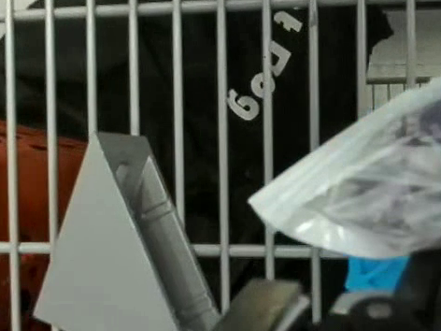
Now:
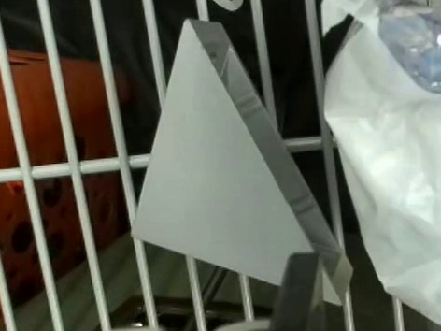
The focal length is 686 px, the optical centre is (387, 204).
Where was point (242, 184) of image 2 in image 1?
[127, 281]
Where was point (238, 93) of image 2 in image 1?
[142, 201]
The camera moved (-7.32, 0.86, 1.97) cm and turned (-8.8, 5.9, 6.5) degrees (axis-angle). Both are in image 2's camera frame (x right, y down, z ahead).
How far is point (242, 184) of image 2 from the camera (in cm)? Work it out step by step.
In image 1: (127, 281)
Lens distortion: small
With the camera's turn undone = (127, 281) rotated by (8.8, -5.9, -6.5) degrees = (50, 211)
Disparity in x = 50 − 242 = -192 px
Pixels from centre = 50 − 387 = -337 px
Depth = (focal length × move right − pixels from centre × move ahead) / disparity = (686 × (-7.32) − (-337) × 1.97) / (-192) = (-5021.52 − (-663.89)) / (-192) = -4357.63 / (-192) = 22.7 cm
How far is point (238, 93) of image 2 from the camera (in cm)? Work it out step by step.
In image 1: (142, 201)
Lens distortion: small
With the camera's turn undone = (142, 201) rotated by (8.8, -5.9, -6.5) degrees = (51, 126)
Disparity in x = 51 − 238 = -187 px
Pixels from centre = 51 − 387 = -336 px
Depth = (focal length × move right − pixels from centre × move ahead) / disparity = (686 × (-7.32) − (-336) × 1.97) / (-187) = (-5021.52 − (-661.92)) / (-187) = -4359.6 / (-187) = 23.3 cm
